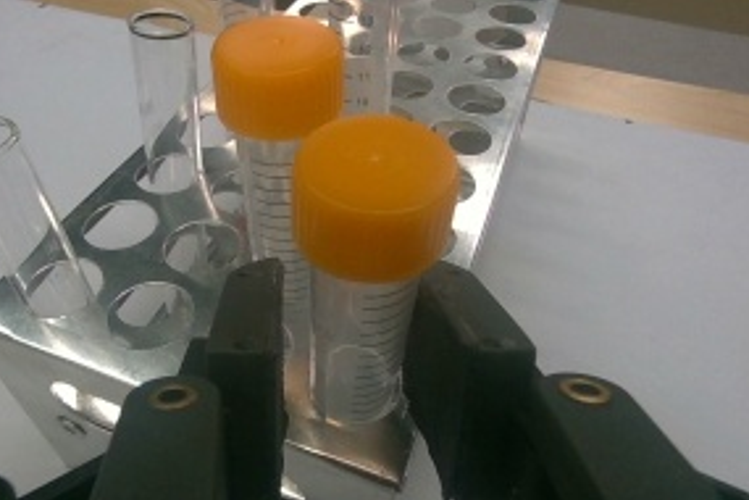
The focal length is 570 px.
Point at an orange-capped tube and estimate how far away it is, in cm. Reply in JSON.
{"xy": [377, 172], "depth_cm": 6.2}
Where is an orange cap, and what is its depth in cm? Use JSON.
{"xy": [274, 53], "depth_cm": 8.5}
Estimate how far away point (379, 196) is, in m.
0.060
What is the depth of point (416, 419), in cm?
10.0
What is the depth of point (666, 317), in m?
0.220
